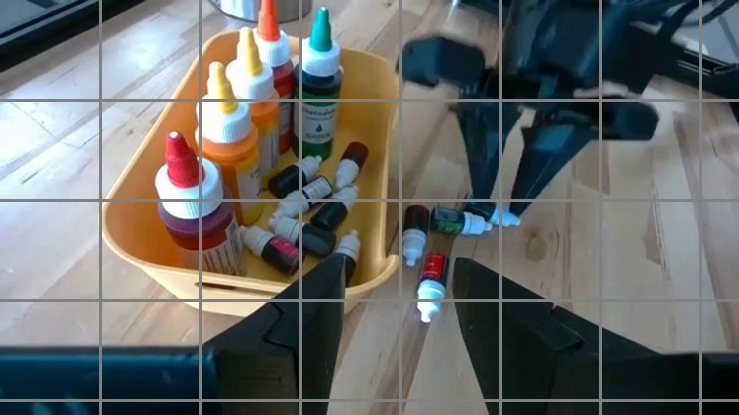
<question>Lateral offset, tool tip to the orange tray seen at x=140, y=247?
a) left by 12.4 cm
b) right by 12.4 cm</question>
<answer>a)</answer>
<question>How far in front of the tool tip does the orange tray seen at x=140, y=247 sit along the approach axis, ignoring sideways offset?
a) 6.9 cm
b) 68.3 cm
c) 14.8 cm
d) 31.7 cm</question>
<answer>a)</answer>
